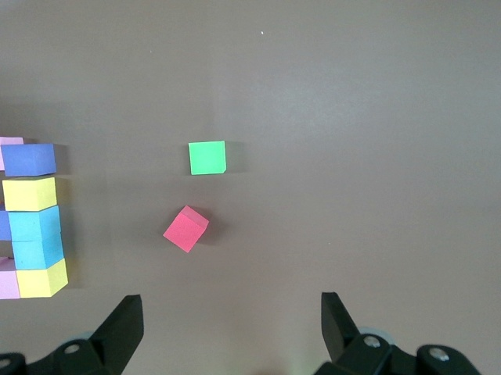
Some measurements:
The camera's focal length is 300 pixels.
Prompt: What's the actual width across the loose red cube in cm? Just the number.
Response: 6

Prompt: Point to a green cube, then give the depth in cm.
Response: <207, 158>, 57 centimetres

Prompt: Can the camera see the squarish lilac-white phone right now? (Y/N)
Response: N.

